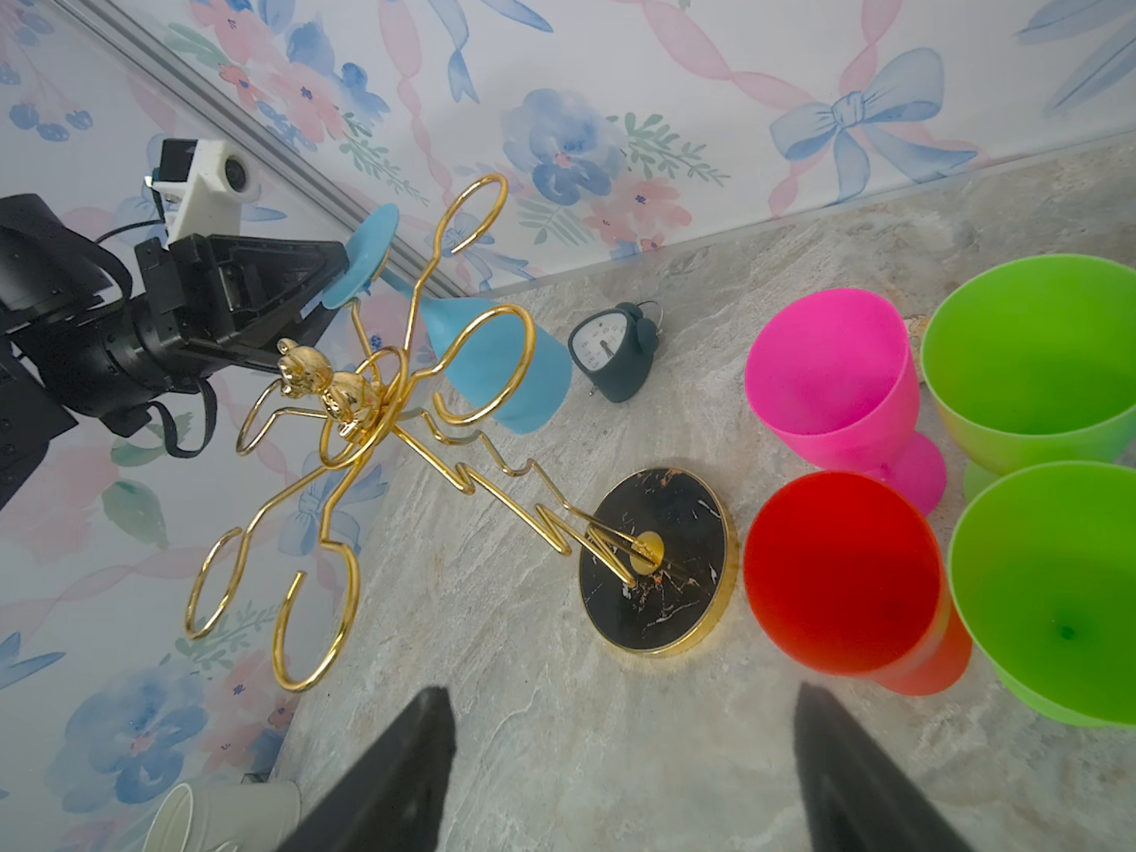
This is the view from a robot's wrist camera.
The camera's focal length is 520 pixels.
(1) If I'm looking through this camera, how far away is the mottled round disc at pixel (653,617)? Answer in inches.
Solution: about 16.9 inches
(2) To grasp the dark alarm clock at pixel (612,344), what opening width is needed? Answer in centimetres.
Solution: about 8.5 centimetres
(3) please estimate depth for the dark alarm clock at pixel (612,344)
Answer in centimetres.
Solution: about 55.1 centimetres
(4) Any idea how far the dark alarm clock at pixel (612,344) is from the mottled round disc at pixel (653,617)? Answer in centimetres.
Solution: about 26.1 centimetres
